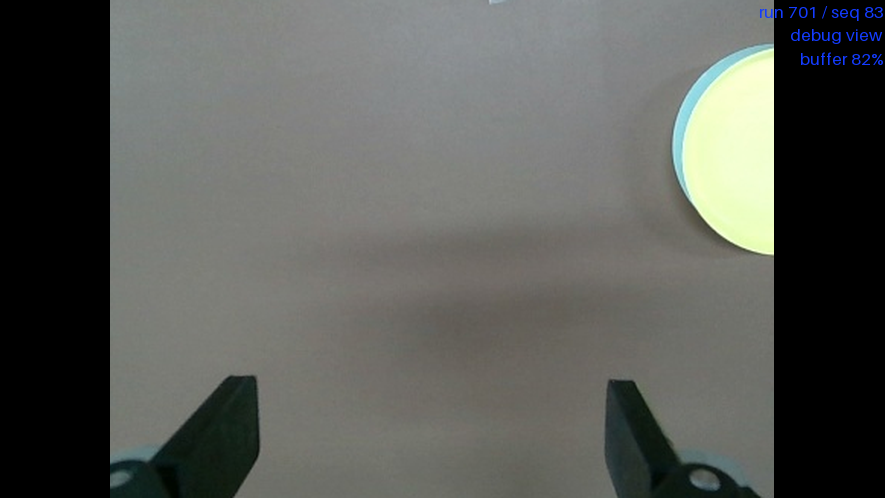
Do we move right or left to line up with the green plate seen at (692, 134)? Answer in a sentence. The green plate seen at (692, 134) is positioned to the gripper's right.
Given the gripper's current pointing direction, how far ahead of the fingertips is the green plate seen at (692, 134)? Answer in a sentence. The along-axis distance from the fingertips to the green plate seen at (692, 134) works out to 35.9 cm.
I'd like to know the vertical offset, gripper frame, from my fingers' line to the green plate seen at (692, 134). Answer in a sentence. Viewed through the wrist-mounted camera, the green plate seen at (692, 134) is displaced vertically from the gripper's boresight by 6.2 cm up.
